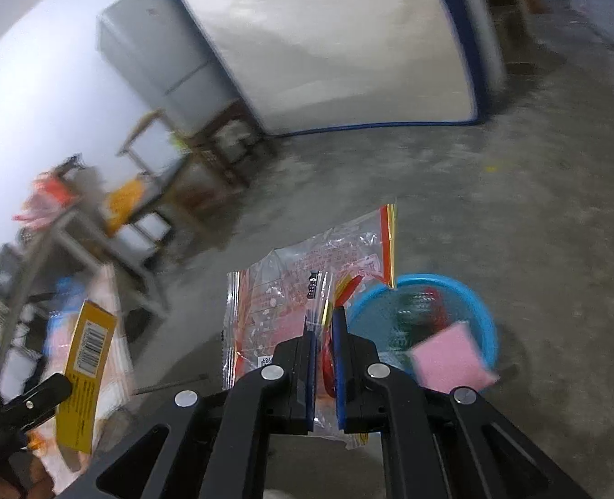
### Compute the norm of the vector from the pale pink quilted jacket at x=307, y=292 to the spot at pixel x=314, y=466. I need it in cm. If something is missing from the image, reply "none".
none

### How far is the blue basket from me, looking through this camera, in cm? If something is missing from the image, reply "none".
31.2

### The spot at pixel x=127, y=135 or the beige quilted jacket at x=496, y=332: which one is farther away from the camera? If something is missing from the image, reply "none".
none

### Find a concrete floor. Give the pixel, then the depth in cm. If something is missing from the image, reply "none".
x=553, y=232, 48.5 cm

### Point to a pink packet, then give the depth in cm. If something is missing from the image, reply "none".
x=449, y=358, 30.6 cm

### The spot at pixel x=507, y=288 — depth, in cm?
49.8

